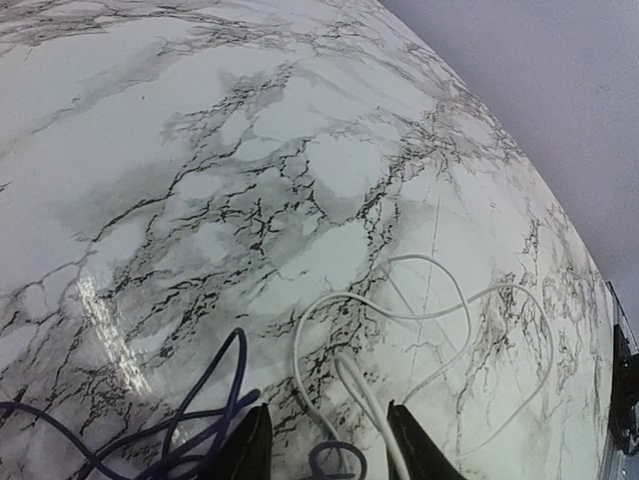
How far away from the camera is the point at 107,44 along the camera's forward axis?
0.139 meters

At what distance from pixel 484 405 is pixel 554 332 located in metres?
0.134

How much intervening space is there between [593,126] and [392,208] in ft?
1.514

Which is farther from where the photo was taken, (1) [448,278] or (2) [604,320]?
(2) [604,320]

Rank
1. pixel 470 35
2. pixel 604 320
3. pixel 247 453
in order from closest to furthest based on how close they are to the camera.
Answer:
1. pixel 247 453
2. pixel 604 320
3. pixel 470 35

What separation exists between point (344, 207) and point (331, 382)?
8.6 cm

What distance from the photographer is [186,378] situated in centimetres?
9.4

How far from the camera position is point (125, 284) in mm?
98

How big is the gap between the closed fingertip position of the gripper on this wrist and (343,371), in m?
0.032

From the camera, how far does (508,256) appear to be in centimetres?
24.0

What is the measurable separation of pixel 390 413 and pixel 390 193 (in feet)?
0.442

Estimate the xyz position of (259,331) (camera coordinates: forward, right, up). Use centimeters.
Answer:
(11.5, -2.4, -3.0)

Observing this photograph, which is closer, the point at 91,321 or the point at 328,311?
the point at 91,321

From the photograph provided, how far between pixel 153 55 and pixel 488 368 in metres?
0.260

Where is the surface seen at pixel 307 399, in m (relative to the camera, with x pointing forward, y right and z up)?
(0.111, -0.007, -0.054)

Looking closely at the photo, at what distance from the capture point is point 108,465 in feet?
0.226

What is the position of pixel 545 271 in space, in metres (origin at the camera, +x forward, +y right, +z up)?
(0.272, 0.208, -0.023)

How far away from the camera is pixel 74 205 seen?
0.099 m

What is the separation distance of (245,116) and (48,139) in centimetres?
9.9

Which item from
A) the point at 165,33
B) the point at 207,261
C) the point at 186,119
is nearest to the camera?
the point at 207,261

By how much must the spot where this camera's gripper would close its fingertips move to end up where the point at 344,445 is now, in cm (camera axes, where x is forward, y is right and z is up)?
(1.6, 0.6, -1.9)

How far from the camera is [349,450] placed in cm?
10.9

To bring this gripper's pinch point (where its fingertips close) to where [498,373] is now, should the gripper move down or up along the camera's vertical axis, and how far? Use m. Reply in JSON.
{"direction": "down", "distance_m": 0.021}

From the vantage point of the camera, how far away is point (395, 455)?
0.077 meters

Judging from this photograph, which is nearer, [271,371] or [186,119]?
[271,371]

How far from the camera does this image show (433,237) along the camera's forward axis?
0.195m

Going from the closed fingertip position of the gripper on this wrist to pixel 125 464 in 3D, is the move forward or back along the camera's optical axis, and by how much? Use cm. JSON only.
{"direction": "back", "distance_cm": 2.1}
